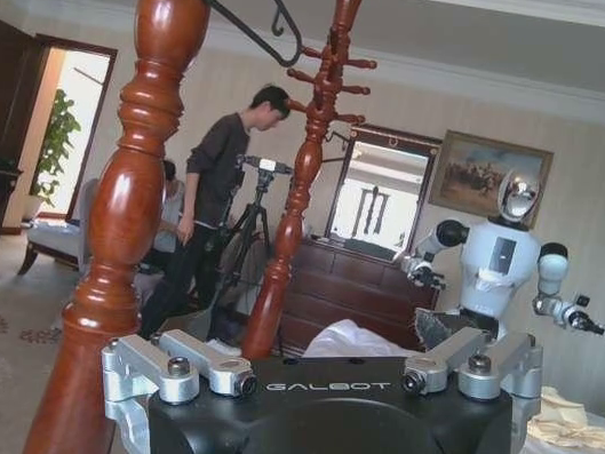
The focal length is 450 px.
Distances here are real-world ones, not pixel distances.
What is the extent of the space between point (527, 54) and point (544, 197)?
1088mm

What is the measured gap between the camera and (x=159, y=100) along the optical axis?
0.50 meters

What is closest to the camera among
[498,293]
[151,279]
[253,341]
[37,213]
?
[253,341]

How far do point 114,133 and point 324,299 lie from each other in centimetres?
255.7

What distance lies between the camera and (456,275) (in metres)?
3.58

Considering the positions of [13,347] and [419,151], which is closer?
[13,347]

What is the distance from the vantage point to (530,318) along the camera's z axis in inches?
137.17

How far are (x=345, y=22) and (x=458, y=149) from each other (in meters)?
2.48

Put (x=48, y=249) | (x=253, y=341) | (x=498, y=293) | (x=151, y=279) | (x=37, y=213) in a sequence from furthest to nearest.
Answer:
1. (x=37, y=213)
2. (x=48, y=249)
3. (x=151, y=279)
4. (x=498, y=293)
5. (x=253, y=341)

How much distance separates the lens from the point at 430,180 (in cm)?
359.5

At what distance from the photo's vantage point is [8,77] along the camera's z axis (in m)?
4.16

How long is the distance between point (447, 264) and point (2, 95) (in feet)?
14.15

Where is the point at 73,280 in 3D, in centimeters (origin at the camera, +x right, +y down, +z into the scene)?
(-189.3, 44.5, 367.5)

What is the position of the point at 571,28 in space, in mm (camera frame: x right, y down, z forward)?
(1580, -1172, 2642)

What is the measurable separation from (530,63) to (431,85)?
72.7 cm

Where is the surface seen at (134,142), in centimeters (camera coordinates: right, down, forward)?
(-19.2, -9.7, 50.5)

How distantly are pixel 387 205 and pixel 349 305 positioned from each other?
2.959 ft

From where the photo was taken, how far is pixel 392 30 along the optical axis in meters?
3.26

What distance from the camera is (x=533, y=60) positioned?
3.17 m

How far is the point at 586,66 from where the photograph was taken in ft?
10.09

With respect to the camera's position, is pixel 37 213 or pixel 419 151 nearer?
pixel 419 151

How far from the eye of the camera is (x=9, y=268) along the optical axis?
3.51 meters

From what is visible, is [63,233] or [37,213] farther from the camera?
[37,213]
